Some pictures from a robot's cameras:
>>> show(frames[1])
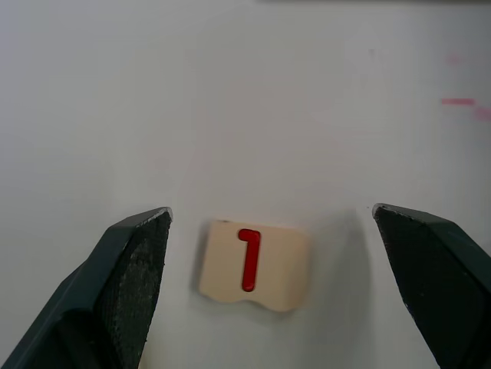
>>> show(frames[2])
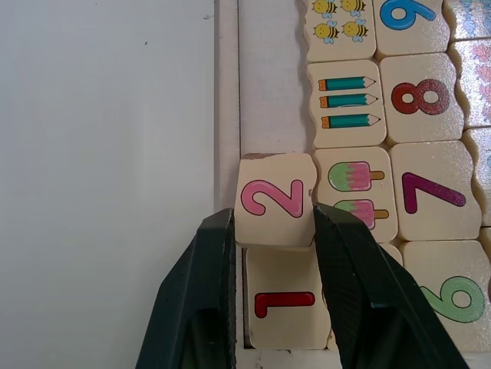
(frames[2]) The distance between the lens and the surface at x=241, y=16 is 135 mm.
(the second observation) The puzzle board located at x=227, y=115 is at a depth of 127 mm.
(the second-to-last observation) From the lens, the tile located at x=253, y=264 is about 105 mm away.
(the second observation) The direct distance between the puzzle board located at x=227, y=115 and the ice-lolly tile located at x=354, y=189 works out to 59 mm.
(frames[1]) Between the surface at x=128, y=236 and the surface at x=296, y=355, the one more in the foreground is the surface at x=128, y=236.
